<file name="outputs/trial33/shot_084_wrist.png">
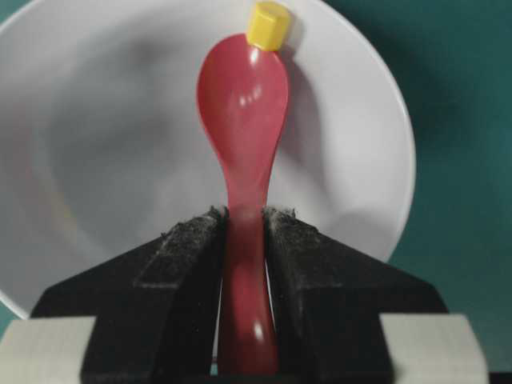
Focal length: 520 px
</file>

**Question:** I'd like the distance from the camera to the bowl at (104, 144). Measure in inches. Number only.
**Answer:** 8.8

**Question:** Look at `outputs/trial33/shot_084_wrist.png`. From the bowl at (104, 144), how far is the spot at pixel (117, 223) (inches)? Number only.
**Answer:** 1.4

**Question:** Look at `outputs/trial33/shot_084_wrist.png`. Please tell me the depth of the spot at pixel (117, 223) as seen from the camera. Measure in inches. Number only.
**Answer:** 8.9

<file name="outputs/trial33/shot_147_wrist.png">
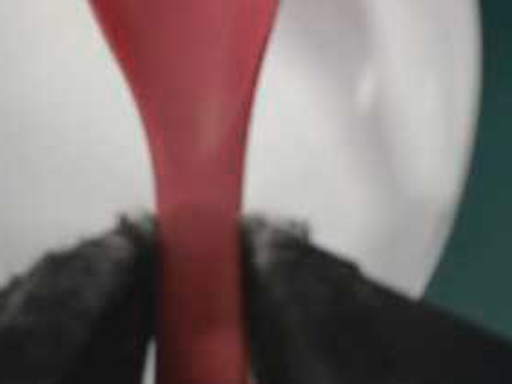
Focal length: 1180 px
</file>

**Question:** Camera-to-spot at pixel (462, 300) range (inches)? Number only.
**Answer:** 9.7

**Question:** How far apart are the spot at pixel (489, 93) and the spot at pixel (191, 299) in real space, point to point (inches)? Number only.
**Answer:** 4.1

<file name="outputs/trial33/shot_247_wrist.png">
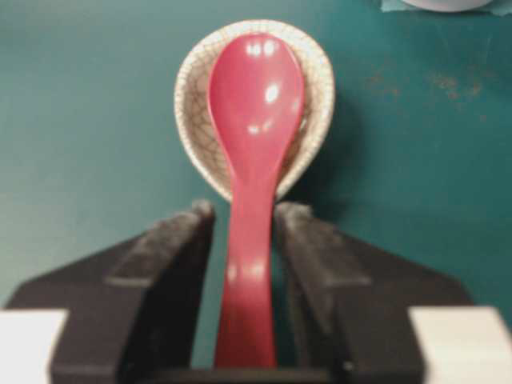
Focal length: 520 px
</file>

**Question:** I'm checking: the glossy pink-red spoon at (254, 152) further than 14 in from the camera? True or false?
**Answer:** false

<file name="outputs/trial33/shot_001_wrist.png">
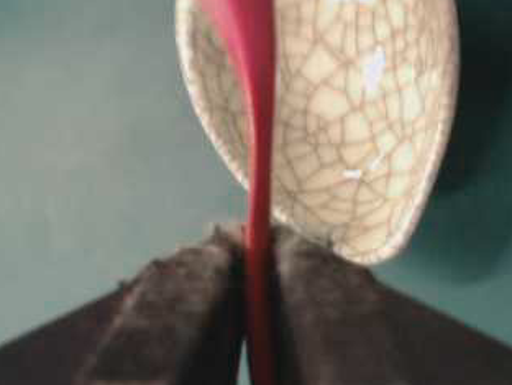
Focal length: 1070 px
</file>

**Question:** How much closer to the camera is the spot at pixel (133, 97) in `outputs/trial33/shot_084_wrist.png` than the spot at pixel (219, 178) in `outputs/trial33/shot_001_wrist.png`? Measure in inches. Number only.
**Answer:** 2.0

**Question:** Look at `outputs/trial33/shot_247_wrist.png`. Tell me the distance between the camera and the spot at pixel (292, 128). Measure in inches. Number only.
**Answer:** 8.1

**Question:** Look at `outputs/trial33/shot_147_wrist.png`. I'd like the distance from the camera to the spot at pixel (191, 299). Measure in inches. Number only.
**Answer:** 6.3

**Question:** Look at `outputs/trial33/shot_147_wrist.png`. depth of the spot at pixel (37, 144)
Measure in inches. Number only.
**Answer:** 9.5

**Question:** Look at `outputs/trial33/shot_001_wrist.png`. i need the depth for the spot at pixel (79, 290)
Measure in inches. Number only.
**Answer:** 11.0

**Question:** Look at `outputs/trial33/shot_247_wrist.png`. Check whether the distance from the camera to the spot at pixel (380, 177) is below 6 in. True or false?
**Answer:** false

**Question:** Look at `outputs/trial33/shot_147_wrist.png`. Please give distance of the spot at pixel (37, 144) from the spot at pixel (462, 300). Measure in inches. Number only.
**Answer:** 3.7

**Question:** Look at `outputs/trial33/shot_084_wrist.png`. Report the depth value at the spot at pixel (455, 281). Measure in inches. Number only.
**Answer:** 8.8

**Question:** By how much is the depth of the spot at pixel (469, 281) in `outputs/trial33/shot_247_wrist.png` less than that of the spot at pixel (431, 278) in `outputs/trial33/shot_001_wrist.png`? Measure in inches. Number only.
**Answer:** 1.9

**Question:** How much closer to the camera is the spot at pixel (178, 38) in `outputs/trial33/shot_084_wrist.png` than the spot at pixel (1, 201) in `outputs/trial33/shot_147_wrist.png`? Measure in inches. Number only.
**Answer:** 1.6

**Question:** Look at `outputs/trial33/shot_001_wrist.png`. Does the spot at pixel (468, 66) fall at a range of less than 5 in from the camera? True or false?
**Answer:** false

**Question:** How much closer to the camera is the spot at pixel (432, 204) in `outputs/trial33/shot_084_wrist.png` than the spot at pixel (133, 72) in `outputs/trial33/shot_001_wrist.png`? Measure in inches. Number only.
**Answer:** 2.2

